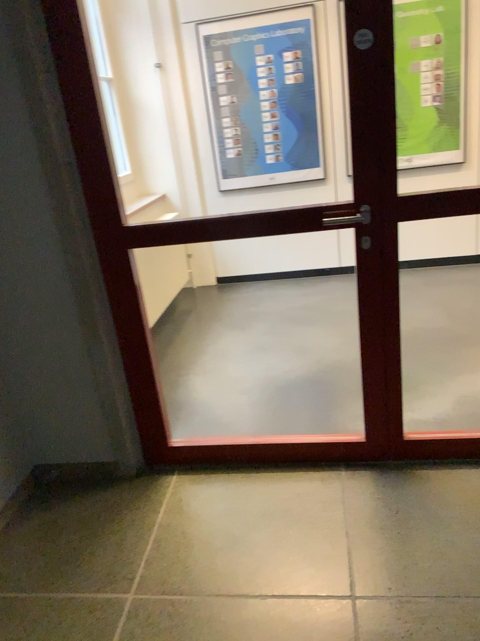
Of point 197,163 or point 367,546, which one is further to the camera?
point 197,163

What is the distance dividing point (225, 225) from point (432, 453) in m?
1.27

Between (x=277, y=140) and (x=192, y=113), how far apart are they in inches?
29.0

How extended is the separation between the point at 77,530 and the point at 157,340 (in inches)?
71.0

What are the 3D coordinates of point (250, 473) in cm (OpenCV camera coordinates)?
(5, 68, 228)

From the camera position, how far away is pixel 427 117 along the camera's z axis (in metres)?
4.15

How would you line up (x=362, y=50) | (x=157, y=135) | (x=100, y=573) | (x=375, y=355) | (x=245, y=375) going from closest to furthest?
(x=362, y=50) < (x=100, y=573) < (x=375, y=355) < (x=245, y=375) < (x=157, y=135)

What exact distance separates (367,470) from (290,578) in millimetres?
637

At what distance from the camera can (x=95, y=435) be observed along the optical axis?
235 cm

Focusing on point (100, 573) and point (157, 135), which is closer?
point (100, 573)

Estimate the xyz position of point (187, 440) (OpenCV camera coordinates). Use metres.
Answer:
(-0.24, 0.60, 2.50)

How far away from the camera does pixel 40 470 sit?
7.91 ft

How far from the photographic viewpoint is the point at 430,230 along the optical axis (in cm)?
458

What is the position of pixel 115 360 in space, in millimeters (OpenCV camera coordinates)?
(-515, 195, 2213)

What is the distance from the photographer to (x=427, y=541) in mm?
1810

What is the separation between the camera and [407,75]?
4074 mm

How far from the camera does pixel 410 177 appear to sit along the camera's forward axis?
4266 millimetres

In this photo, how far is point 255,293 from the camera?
4.53 m

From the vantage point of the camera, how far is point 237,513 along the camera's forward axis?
81.1 inches

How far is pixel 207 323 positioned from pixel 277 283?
3.14 feet

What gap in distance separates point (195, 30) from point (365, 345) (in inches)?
128

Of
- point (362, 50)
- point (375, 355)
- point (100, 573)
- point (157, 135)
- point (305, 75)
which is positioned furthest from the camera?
point (157, 135)

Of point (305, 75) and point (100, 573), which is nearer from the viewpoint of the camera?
point (100, 573)
